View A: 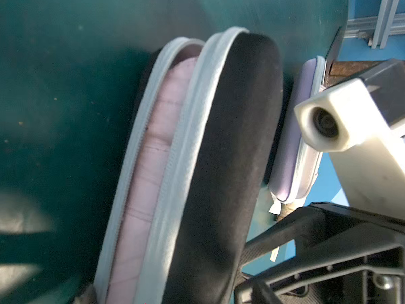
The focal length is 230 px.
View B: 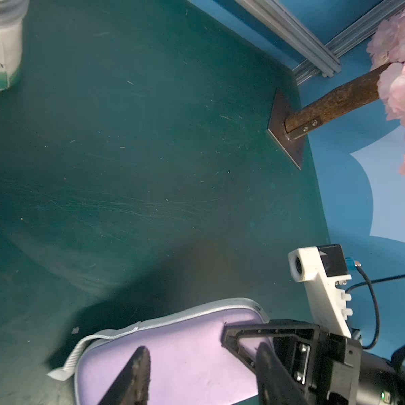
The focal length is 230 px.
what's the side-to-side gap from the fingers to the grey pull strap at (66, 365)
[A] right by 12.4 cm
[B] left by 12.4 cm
[B] left by 12.4 cm
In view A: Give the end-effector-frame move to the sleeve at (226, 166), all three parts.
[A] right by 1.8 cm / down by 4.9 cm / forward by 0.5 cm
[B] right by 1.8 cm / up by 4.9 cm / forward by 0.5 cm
[B] right by 1.8 cm / up by 4.9 cm / forward by 0.5 cm
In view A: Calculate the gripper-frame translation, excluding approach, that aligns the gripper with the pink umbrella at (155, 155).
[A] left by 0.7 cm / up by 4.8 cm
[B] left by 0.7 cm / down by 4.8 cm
[A] left by 0.7 cm / up by 4.8 cm
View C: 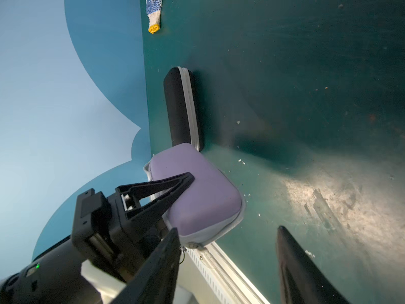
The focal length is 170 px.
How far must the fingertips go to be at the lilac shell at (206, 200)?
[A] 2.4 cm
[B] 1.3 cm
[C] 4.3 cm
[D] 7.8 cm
[D] 7.8 cm
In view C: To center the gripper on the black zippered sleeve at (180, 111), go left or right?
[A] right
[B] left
[B] left
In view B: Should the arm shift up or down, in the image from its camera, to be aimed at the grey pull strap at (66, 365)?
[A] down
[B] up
[A] down
